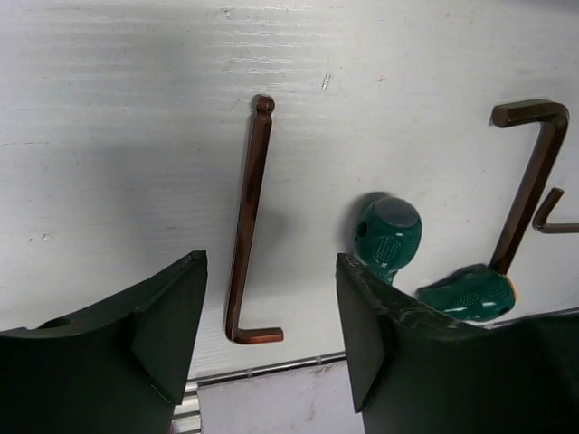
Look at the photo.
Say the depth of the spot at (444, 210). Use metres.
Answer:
I'd say 0.214 metres.
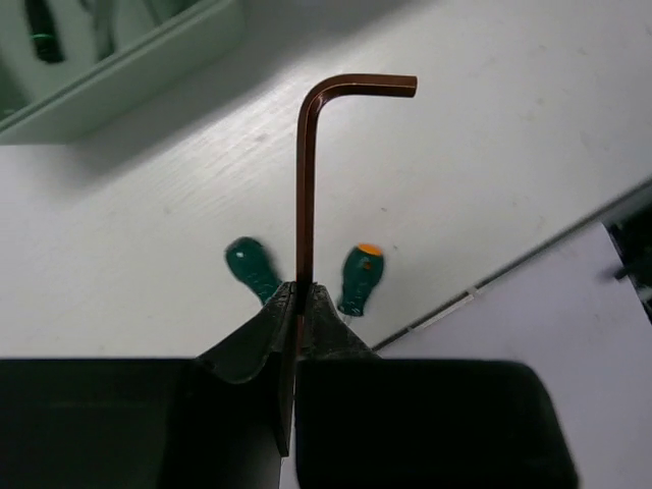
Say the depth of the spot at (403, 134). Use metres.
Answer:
I'd say 0.336 metres.
